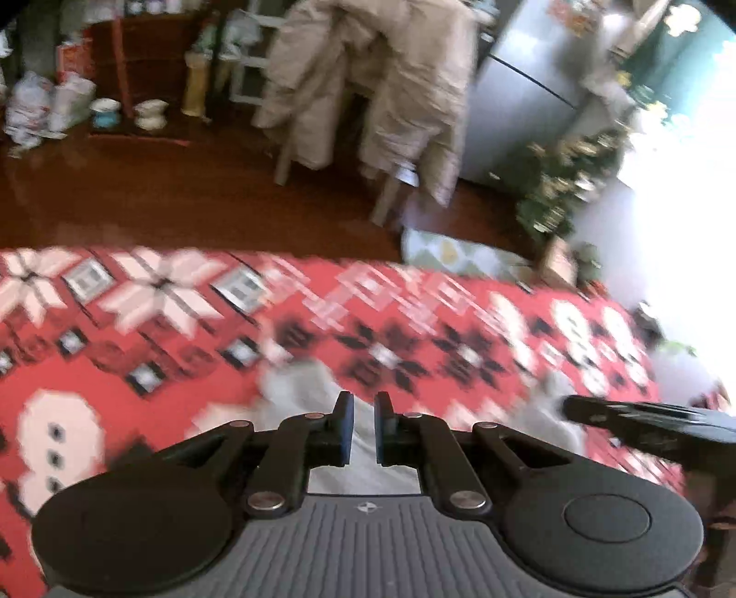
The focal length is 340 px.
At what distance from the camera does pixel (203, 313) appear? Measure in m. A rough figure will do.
Around 0.22 metres

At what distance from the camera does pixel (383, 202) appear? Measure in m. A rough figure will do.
Around 1.06 metres

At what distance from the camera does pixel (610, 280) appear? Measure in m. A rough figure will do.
Around 1.09 metres

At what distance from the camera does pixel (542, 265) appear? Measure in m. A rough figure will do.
Around 1.10 metres

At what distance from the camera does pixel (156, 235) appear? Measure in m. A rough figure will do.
Around 0.82 metres

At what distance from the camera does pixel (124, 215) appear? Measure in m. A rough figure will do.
Around 0.82 metres

